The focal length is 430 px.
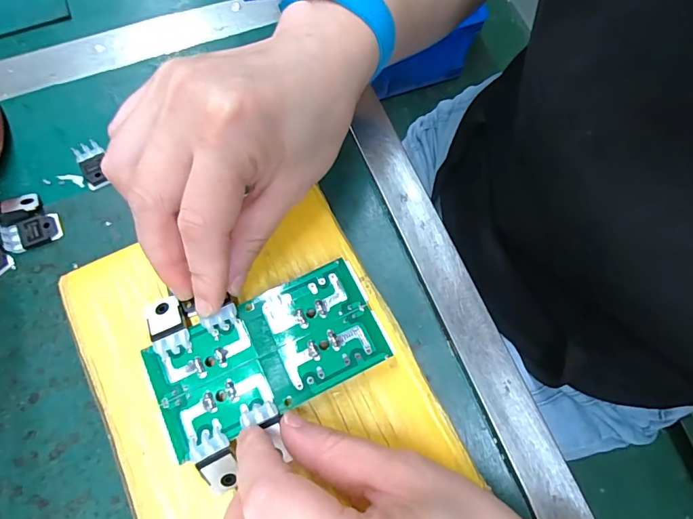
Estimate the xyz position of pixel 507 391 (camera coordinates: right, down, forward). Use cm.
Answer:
(8.0, 6.6, 21.7)

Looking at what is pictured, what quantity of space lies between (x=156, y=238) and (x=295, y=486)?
110 millimetres

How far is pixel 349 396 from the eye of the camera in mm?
206

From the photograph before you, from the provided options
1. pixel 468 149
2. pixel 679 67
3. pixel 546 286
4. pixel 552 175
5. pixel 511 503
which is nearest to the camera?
pixel 679 67

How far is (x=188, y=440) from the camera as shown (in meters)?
0.185

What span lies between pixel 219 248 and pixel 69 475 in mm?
136

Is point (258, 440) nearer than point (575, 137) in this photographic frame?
Yes

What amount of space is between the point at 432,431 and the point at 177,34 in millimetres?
278

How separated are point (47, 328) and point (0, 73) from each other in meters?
0.161

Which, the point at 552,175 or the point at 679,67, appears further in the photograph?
the point at 552,175

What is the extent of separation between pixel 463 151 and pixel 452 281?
7.16 inches

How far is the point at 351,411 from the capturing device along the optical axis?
0.203m

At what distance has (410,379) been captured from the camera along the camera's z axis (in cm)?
21.0

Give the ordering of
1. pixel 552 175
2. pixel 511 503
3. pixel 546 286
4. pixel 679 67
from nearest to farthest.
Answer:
1. pixel 679 67
2. pixel 511 503
3. pixel 552 175
4. pixel 546 286

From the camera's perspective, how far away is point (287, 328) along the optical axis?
0.203 meters

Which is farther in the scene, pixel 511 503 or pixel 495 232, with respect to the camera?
pixel 495 232

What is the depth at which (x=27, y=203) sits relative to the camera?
0.784 feet

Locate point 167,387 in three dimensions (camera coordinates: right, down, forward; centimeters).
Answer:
(-8.0, 5.7, 19.3)

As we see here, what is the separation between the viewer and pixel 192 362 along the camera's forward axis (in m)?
0.197

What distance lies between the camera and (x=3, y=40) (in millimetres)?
270

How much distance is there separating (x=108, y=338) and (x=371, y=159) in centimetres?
16.9

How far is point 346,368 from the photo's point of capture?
0.197 m

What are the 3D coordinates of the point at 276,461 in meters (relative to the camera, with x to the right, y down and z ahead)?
(-0.024, 0.070, 0.149)
